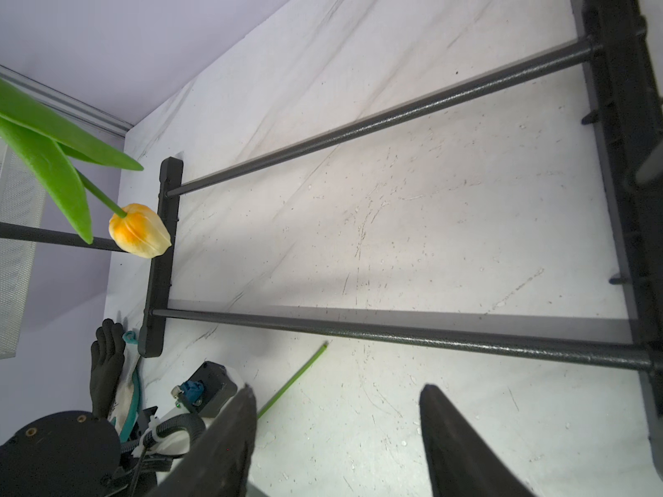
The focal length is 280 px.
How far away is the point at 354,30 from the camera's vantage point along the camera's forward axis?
1.051ft

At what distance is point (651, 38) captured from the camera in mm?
177

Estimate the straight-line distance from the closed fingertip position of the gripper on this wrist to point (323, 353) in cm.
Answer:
19.8

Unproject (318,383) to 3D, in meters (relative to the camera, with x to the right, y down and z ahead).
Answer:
(-0.013, 0.128, 0.285)

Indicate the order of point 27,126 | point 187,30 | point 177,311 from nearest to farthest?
point 27,126 < point 177,311 < point 187,30

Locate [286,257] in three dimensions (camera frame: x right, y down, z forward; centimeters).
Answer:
(-5.3, 1.0, 33.3)

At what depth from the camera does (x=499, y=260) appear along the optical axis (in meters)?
0.211

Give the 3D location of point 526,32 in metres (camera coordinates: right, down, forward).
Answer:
(0.157, -0.163, 0.220)

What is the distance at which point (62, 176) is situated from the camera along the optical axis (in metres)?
0.156

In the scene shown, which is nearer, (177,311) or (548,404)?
(548,404)

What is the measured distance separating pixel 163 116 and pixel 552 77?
650 mm

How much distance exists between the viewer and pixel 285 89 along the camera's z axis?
37.4cm

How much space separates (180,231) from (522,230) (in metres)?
0.483

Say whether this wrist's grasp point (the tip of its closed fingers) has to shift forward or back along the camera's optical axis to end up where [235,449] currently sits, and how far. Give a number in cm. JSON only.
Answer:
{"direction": "back", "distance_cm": 1.8}

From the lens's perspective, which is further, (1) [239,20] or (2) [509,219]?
(1) [239,20]

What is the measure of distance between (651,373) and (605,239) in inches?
2.94

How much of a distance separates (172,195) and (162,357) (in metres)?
0.249

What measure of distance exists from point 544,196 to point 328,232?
190 mm

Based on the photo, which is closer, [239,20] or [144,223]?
[144,223]

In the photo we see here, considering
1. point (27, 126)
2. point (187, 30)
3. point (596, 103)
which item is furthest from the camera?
point (187, 30)

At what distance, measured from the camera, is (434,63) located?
0.853 feet

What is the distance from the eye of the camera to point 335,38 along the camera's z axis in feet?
1.100

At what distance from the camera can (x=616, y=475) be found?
0.164 metres

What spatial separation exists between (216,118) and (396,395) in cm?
45.9

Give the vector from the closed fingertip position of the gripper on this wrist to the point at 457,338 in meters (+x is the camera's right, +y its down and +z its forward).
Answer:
(0.095, 0.016, 0.118)

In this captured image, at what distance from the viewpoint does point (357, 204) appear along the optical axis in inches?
11.33

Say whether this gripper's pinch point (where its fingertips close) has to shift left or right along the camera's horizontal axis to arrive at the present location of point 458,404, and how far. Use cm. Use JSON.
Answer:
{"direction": "right", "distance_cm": 9.5}
